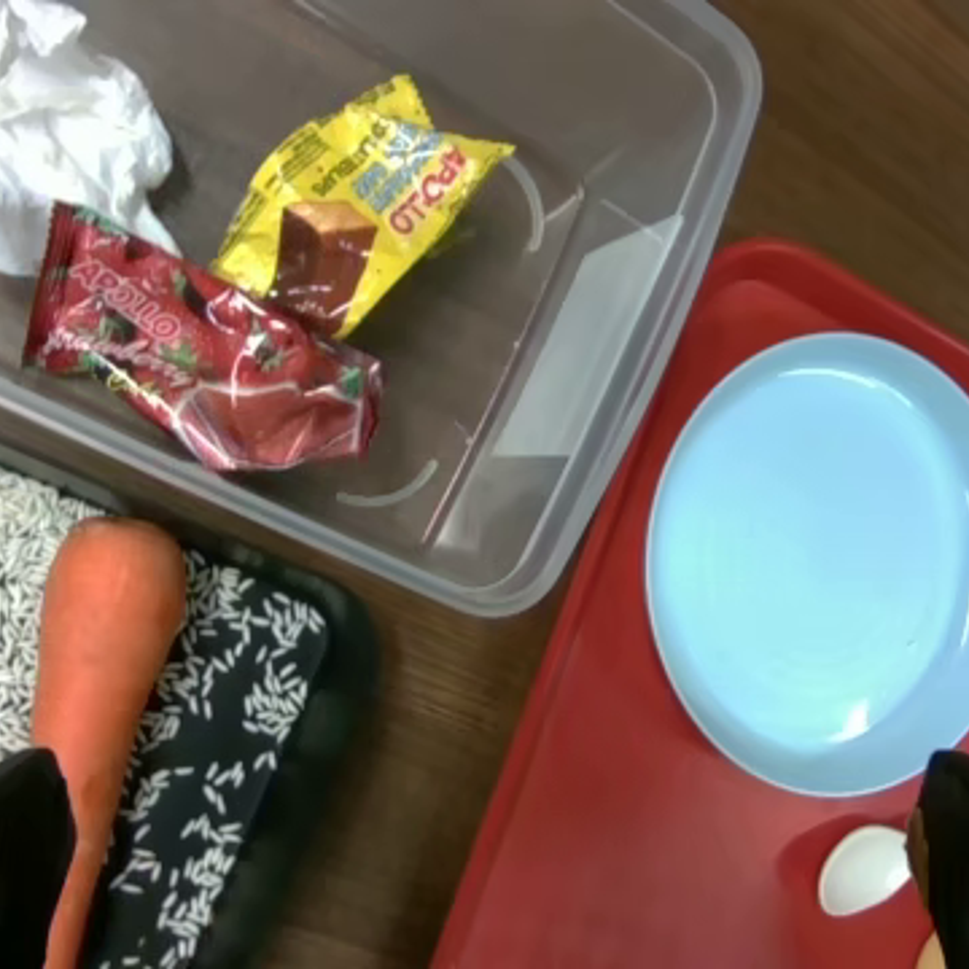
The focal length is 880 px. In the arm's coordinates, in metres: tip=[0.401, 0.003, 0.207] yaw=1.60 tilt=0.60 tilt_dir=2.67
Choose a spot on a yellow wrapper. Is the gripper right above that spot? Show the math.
Yellow wrapper: pixel (364, 187)
Where the gripper would land: (299, 618)
Gap right in the picture ≈ 0.013 m
Gap up in the picture ≈ 0.138 m
Picture right, in the arm's axes = (cos(yaw), sin(yaw)) = (cos(1.60), sin(1.60)) = (-0.029, 1.000)
Picture up, in the arm's axes = (-sin(yaw), cos(yaw)) = (-1.000, -0.029)
Move = gap right * picture right + gap up * picture up = 0.013 * (-0.029, 1.000) + 0.138 * (-1.000, -0.029) = (-0.138, 0.009) m
Goal = tip + move = (0.401, 0.003) + (-0.138, 0.009) = (0.263, 0.012) m
Distance to move = sqrt((-0.138)^2 + 0.009^2) = 0.138 m
Lined up (within 0.02 m)? 0.138 >= 0.02, so no
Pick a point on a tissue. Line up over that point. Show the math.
Tissue: pixel (28, 119)
Where the gripper would land: (299, 618)
Gap right in the picture ≈ -0.084 m
Gap up in the picture ≈ 0.146 m
Picture right, in the arm's axes = (cos(yaw), sin(yaw)) = (cos(1.60), sin(1.60)) = (-0.029, 1.000)
Picture up, in the arm's axes = (-sin(yaw), cos(yaw)) = (-1.000, -0.029)
Move = gap right * picture right + gap up * picture up = -0.084 * (-0.029, 1.000) + 0.146 * (-1.000, -0.029) = (-0.144, -0.088) m
Goal = tip + move = (0.401, 0.003) + (-0.144, -0.088) = (0.257, -0.085) m
Distance to move = sqrt((-0.144)^2 + (-0.088)^2) = 0.169 m
Lined up to begin with (within 0.02 m)? 0.169 >= 0.02, so no
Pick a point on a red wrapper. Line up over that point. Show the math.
Red wrapper: pixel (262, 391)
Where the gripper would land: (299, 618)
Gap right in the picture ≈ -0.017 m
Gap up in the picture ≈ 0.071 m
Picture right, in the arm's axes = (cos(yaw), sin(yaw)) = (cos(1.60), sin(1.60)) = (-0.029, 1.000)
Picture up, in the arm's axes = (-sin(yaw), cos(yaw)) = (-1.000, -0.029)
Move = gap right * picture right + gap up * picture up = -0.017 * (-0.029, 1.000) + 0.071 * (-1.000, -0.029) = (-0.071, -0.019) m
Goal = tip + move = (0.401, 0.003) + (-0.071, -0.019) = (0.330, -0.016) m
Distance to move = sqrt((-0.071)^2 + (-0.019)^2) = 0.073 m
Lined up to begin with (within 0.02 m)? 0.073 >= 0.02, so no
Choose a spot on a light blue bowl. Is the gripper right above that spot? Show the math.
Light blue bowl: pixel (835, 528)
Where the gripper would land: (299, 618)
Gap right in the picture ≈ 0.222 m
Gap up in the picture ≈ 0.034 m
Picture right, in the arm's axes = (cos(yaw), sin(yaw)) = (cos(1.60), sin(1.60)) = (-0.029, 1.000)
Picture up, in the arm's axes = (-sin(yaw), cos(yaw)) = (-1.000, -0.029)
Move = gap right * picture right + gap up * picture up = 0.222 * (-0.029, 1.000) + 0.034 * (-1.000, -0.029) = (-0.040, 0.221) m
Goal = tip + move = (0.401, 0.003) + (-0.040, 0.221) = (0.361, 0.224) m
Distance to move = sqrt((-0.040)^2 + 0.221^2) = 0.225 m
Lined up (within 0.02 m)? 0.225 >= 0.02, so no
